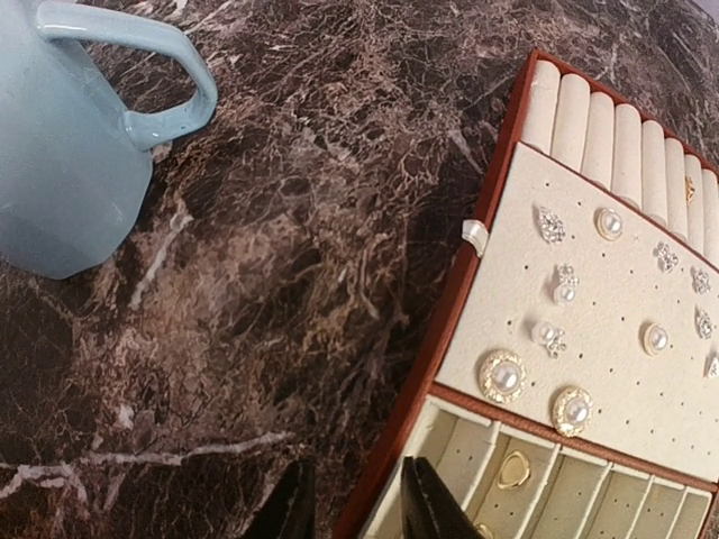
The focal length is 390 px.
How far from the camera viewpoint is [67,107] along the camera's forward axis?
0.279 ft

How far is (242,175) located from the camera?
143 millimetres

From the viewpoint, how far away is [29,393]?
11.7 centimetres

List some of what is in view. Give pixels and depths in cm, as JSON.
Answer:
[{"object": "pale blue mug", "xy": [63, 146], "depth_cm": 8.9}]

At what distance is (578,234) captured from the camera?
11.7cm

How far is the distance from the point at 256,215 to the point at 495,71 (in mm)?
134

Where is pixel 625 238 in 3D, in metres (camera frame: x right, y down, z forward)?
(0.102, -0.012, 0.118)

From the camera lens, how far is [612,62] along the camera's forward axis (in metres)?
0.175

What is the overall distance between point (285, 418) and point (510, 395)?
0.236 ft

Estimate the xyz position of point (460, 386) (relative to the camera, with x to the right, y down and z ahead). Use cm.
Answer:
(3.1, 3.2, 10.2)

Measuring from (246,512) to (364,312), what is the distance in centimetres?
8.2

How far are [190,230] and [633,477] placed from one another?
0.628 feet

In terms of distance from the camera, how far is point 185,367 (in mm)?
124

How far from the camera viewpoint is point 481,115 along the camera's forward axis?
0.511 ft

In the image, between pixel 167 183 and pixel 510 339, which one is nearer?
pixel 510 339

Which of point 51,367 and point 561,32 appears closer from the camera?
point 51,367

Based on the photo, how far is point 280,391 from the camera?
12.4 centimetres

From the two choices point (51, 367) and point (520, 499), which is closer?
point (520, 499)
